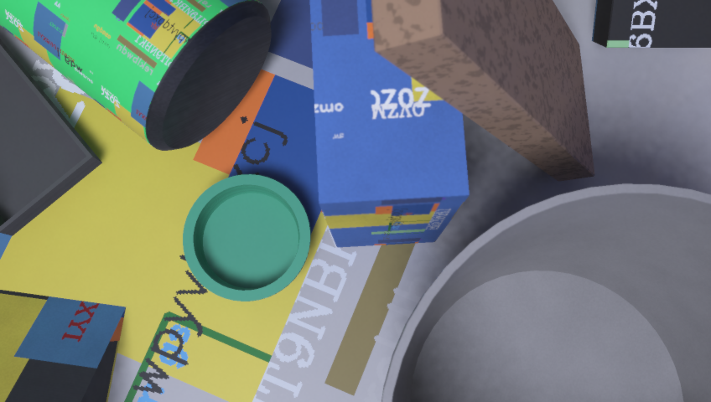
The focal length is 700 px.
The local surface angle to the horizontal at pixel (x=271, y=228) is 0 deg.
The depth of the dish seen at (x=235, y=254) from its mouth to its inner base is 0.4 inches.
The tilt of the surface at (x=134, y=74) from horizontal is 34 deg.
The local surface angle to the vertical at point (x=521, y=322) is 90 deg.
